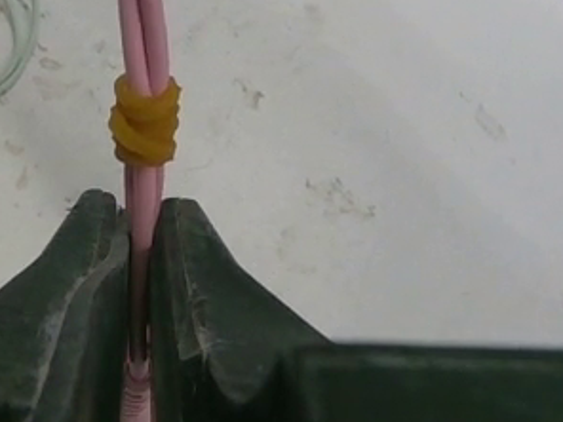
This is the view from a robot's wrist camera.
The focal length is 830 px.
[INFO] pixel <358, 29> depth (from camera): 50cm.
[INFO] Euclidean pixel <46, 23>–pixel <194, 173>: 10cm.
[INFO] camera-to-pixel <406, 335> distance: 38cm.
